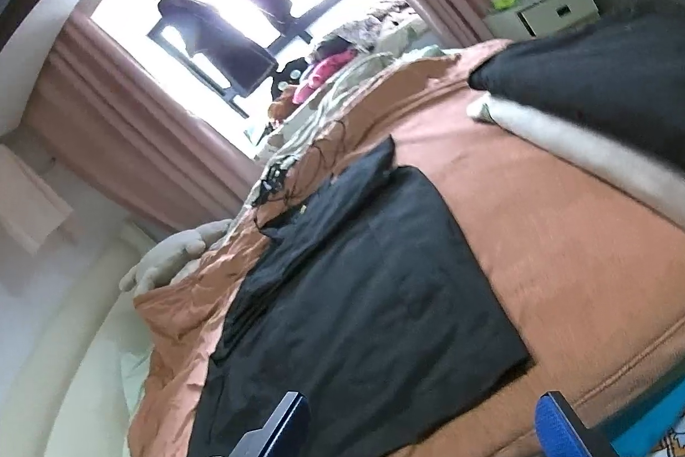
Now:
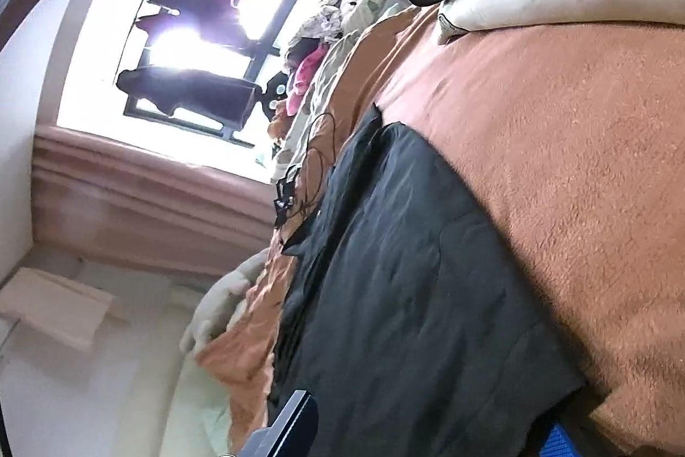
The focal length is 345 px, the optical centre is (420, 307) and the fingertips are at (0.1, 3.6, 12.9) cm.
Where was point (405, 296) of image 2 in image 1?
[411, 298]
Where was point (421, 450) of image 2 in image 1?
[407, 392]
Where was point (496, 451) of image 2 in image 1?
[472, 388]
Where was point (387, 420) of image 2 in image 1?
[379, 373]
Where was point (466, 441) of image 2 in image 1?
[447, 386]
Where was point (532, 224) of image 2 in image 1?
[505, 278]
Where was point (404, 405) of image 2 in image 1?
[396, 368]
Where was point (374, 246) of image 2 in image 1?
[380, 257]
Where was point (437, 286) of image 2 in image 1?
[438, 297]
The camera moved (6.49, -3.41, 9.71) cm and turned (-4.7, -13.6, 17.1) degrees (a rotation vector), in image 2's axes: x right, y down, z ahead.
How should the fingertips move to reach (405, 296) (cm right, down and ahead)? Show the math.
Match in image 1: (411, 298)
Lens distortion: small
Without the rotation = (411, 298) rotated by (4.7, 13.6, -17.1) degrees = (486, 260)
Parallax in x = 486 - 405 = 81 px
Pixels from centre = 486 - 420 = 66 px
Depth = (focal length * move right - pixels from centre * move ahead) / parallax = (345 * 6.49 - 66 * 9.71) / 81 = (2239.05 - 640.86) / 81 = 1598.19 / 81 = 19.7 cm
Right of the camera = (x - centre x) * depth / focal length = (405 - 420) * 19.7 / 345 = -0.9 cm
Down from the camera = (y - centre y) * depth / focal length = (296 - 307) * 19.7 / 345 = -0.6 cm
From the fingertips = (right, down, depth) - fingertips = (-0.9, -0.6, 19.7) - (0.1, 3.6, 12.9) = (-1.0, -4.2, 6.8) cm
Between the fingers? no
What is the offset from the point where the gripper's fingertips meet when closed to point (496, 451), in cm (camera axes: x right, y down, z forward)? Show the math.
Match in image 1: (472, 388)
Lens distortion: small
Without the rotation = (472, 388) rotated by (4.7, 13.6, -17.1) degrees = (577, 331)
Parallax in y = 331 - 451 = -120 px
Pixels from centre = 331 - 307 = 24 px
Depth = (focal length * move down - pixels from centre * move ahead) / parallax = (345 * (-3.41) - 24 * 9.71) / (-120) = (-1176.45 - 233.04) / (-120) = -1409.49 / (-120) = 11.7 cm
Right of the camera ~ 2.8 cm
Down from the camera ~ 5.3 cm
From the fingertips = (right, down, depth) - fingertips = (2.8, 5.3, 11.7) - (0.1, 3.6, 12.9) = (2.7, 1.7, -1.2) cm
Between the fingers? maybe
